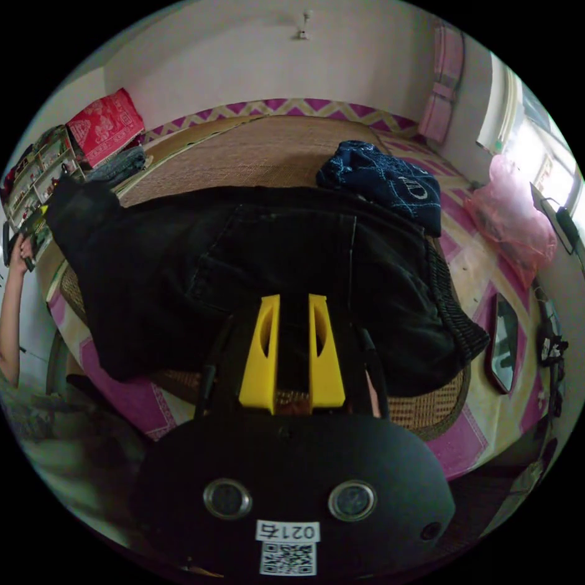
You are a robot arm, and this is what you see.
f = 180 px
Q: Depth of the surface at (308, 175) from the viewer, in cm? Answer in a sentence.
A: From the viewpoint of this photo, the surface at (308, 175) is 39.2cm away.
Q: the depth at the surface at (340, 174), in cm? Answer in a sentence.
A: The surface at (340, 174) sits 31.4cm from the camera.
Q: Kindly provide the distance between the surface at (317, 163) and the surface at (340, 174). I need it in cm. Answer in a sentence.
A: The direct distance between the surface at (317, 163) and the surface at (340, 174) works out to 18.7cm.
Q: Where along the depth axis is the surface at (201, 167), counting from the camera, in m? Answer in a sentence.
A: Measured from the camera, the surface at (201, 167) is 0.464m away.
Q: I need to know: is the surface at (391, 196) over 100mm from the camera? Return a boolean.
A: True
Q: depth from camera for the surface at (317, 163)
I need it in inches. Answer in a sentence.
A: The surface at (317, 163) has a depth from the camera of 17.3in.
